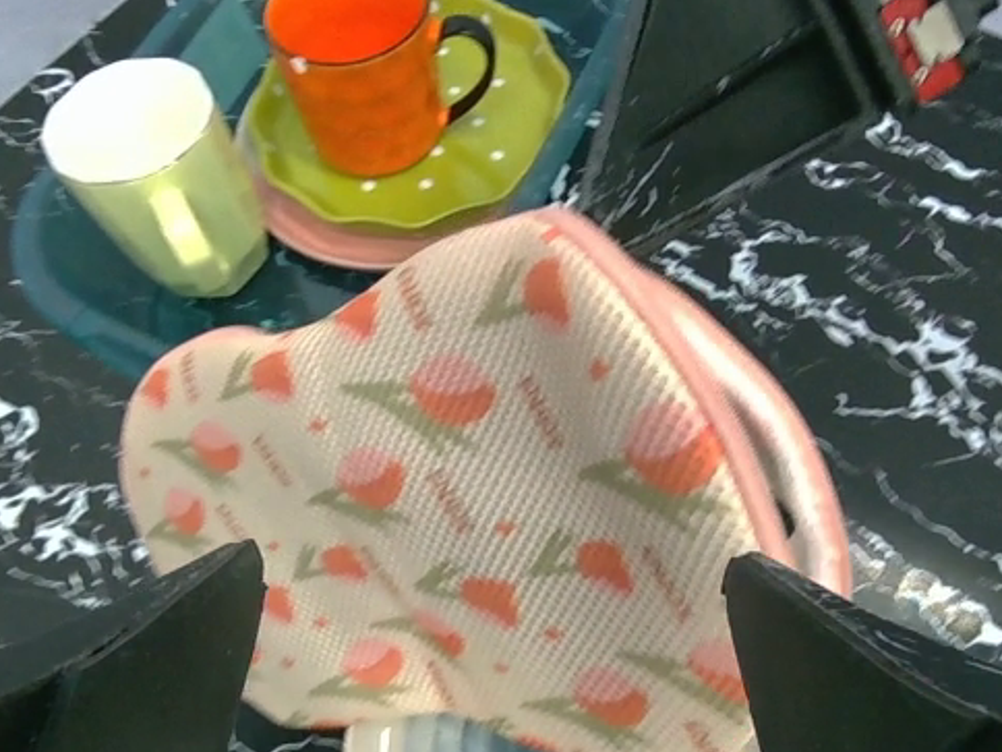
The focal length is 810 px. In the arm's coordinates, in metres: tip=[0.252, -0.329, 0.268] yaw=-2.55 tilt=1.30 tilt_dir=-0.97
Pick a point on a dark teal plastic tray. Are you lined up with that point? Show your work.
Dark teal plastic tray: pixel (65, 274)
Where the gripper would land if lowered straight down: (516, 697)
Gap right in the image ≈ -0.229 m
Gap up in the image ≈ 0.213 m
Image right, in the arm's axes = (cos(yaw), sin(yaw)) = (cos(-2.55), sin(-2.55)) = (-0.830, -0.558)
Image up, in the arm's axes = (-sin(yaw), cos(yaw)) = (0.558, -0.830)
Move = gap right × image right + gap up × image up = -0.229 × (-0.830, -0.558) + 0.213 × (0.558, -0.830) = (0.309, -0.049) m
Goal = tip + move = (0.252, -0.329) + (0.309, -0.049) = (0.561, -0.378) m
Distance to move = √(0.309² + (-0.049)²) = 0.313 m
Lined up (within 0.02 m)? 0.313 ≥ 0.02, so no
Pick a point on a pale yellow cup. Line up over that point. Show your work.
Pale yellow cup: pixel (150, 170)
Where the gripper would land if lowered straight down: (516, 697)
Gap right in the image ≈ -0.170 m
Gap up in the image ≈ 0.237 m
Image right, in the arm's axes = (cos(yaw), sin(yaw)) = (cos(-2.55), sin(-2.55)) = (-0.830, -0.558)
Image up, in the arm's axes = (-sin(yaw), cos(yaw)) = (0.558, -0.830)
Move = gap right × image right + gap up × image up = -0.170 × (-0.830, -0.558) + 0.237 × (0.558, -0.830) = (0.273, -0.102) m
Goal = tip + move = (0.252, -0.329) + (0.273, -0.102) = (0.525, -0.431) m
Distance to move = √(0.273² + (-0.102)²) = 0.291 m
Lined up before moving (within 0.02 m)? 0.291 ≥ 0.02, so no
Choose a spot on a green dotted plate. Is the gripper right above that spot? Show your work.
Green dotted plate: pixel (512, 137)
Where the gripper would land if lowered straight down: (516, 697)
Gap right in the image ≈ -0.004 m
Gap up in the image ≈ 0.342 m
Image right, in the arm's axes = (cos(yaw), sin(yaw)) = (cos(-2.55), sin(-2.55)) = (-0.830, -0.558)
Image up, in the arm's axes = (-sin(yaw), cos(yaw)) = (0.558, -0.830)
Move = gap right × image right + gap up × image up = -0.004 × (-0.830, -0.558) + 0.342 × (0.558, -0.830) = (0.194, -0.282) m
Goal = tip + move = (0.252, -0.329) + (0.194, -0.282) = (0.446, -0.611) m
Distance to move = √(0.194² + (-0.282)²) = 0.342 m
Lined up (within 0.02 m)? 0.342 ≥ 0.02, so no
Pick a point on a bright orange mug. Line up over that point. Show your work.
Bright orange mug: pixel (357, 67)
Where the gripper would land if lowered straight down: (516, 697)
Gap right in the image ≈ -0.079 m
Gap up in the image ≈ 0.307 m
Image right, in the arm's axes = (cos(yaw), sin(yaw)) = (cos(-2.55), sin(-2.55)) = (-0.830, -0.558)
Image up, in the arm's axes = (-sin(yaw), cos(yaw)) = (0.558, -0.830)
Move = gap right × image right + gap up × image up = -0.079 × (-0.830, -0.558) + 0.307 × (0.558, -0.830) = (0.237, -0.211) m
Goal = tip + move = (0.252, -0.329) + (0.237, -0.211) = (0.489, -0.540) m
Distance to move = √(0.237² + (-0.211)²) = 0.317 m
Lined up before moving (within 0.02 m)? 0.317 ≥ 0.02, so no
